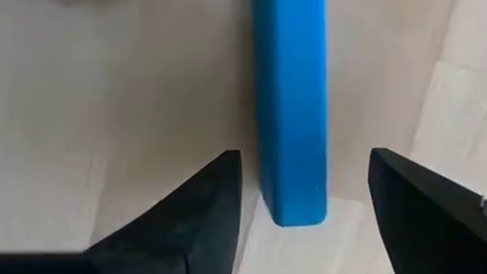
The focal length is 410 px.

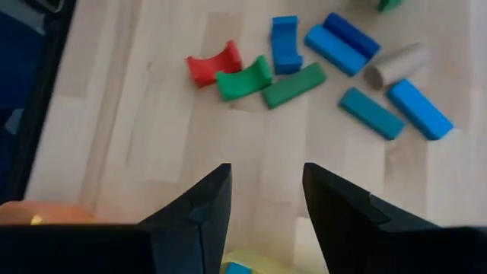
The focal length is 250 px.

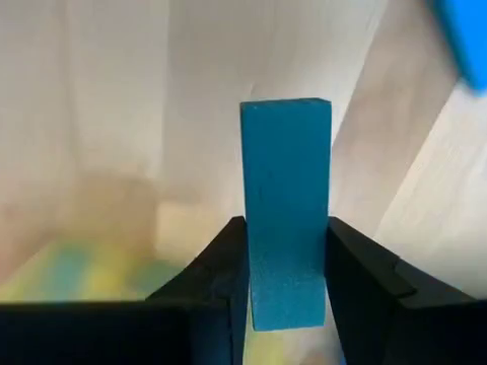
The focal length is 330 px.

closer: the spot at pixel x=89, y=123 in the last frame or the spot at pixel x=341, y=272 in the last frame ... spot at pixel x=341, y=272 in the last frame
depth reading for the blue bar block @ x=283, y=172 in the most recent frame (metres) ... 0.09
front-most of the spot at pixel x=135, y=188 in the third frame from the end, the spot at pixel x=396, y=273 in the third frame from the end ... spot at pixel x=396, y=273 in the third frame from the end
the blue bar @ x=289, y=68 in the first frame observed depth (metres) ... 0.10
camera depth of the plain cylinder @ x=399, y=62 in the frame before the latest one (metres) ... 0.28
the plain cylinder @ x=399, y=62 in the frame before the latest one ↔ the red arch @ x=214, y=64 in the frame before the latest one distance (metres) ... 0.21
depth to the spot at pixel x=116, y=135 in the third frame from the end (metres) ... 0.12
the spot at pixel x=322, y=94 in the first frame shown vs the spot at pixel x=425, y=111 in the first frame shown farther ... spot at pixel x=425, y=111 in the first frame shown
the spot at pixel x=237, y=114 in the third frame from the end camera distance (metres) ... 0.13
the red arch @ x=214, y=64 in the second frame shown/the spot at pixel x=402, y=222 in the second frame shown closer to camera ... spot at pixel x=402, y=222 in the second frame shown
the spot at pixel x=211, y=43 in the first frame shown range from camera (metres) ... 0.12
